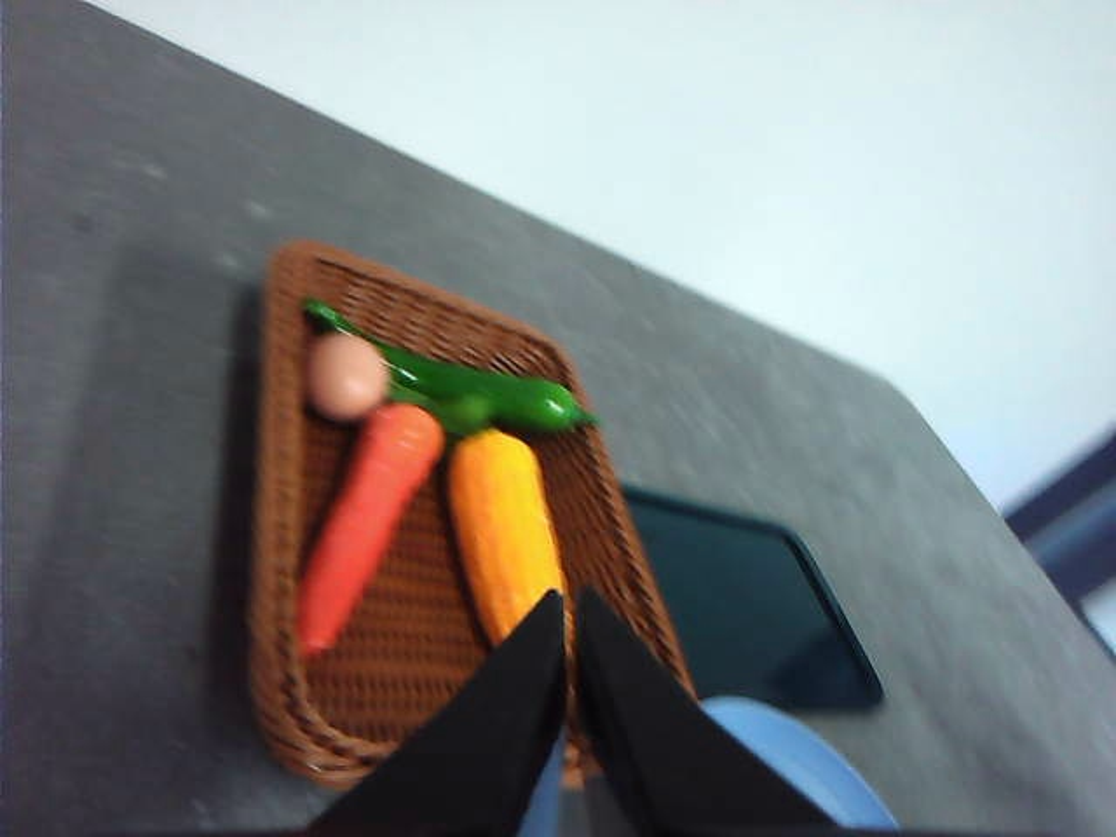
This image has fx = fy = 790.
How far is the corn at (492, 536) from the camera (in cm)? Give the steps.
Physical size ≈ 4.7 cm
Opposite edges: (458, 544), (552, 523)
Apparent size = √((552 − 458)² + (544 − 523)²) = 96 px
Depth = focal length × physical size / apparent size = 790 × 4.7 / 96 = 38.7 cm
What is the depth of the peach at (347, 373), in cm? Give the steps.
Physical size ≈ 4.6 cm
Opposite edges: (347, 333), (347, 421)
Apparent size = 421 − 333 = 88 px
Depth = focal length × physical size / apparent size = 790 × 4.6 / 88 = 41.3 cm
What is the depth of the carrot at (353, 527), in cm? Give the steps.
Physical size ≈ 3.0 cm
Opposite edges: (328, 515), (389, 546)
Apparent size = √((389 − 328)² + (546 − 515)²) = 68 px
Depth = focal length × physical size / apparent size = 790 × 3.0 / 68 = 34.9 cm
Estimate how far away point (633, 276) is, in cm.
88.5
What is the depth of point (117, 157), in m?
0.492
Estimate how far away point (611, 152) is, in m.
0.800
